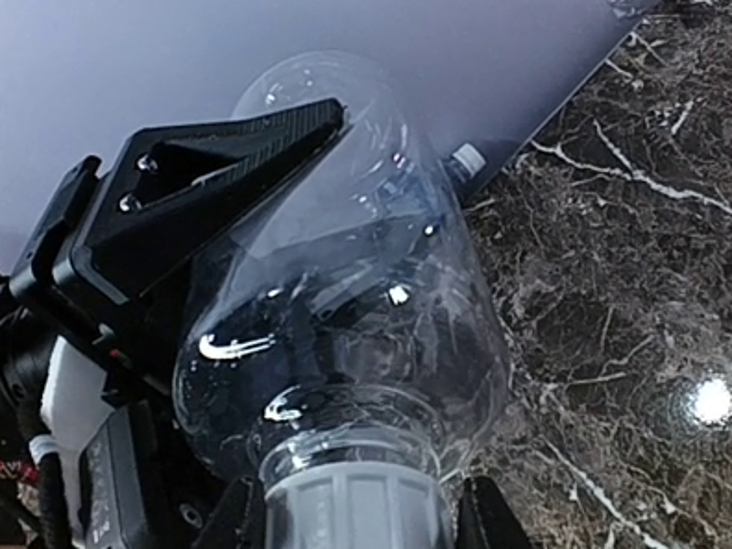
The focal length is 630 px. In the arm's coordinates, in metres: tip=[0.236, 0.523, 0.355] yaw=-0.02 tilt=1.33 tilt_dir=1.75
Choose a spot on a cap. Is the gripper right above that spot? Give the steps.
Cap: at (352, 520)
Spot straight below the gripper: (364, 507)
Offset right in the image ≈ 0.009 m
Offset up in the image ≈ -0.008 m
Image right, in the arm's axes = (cos(yaw), sin(yaw)) = (cos(-0.02), sin(-0.02)) = (1.000, -0.020)
Image up, in the arm's axes = (-sin(yaw), cos(yaw)) = (0.020, 1.000)
Move = offset right × image right + offset up × image up = 0.009 × (1.000, -0.020) + (-0.008) × (0.020, 1.000) = (0.009, -0.008) m
Goal = tip + move = (0.236, 0.523) + (0.009, -0.008) = (0.245, 0.515) m
Distance to move = √(0.009² + (-0.008)²) = 0.012 m
Lined up (within 0.02 m)? 0.012 < 0.02, so yes
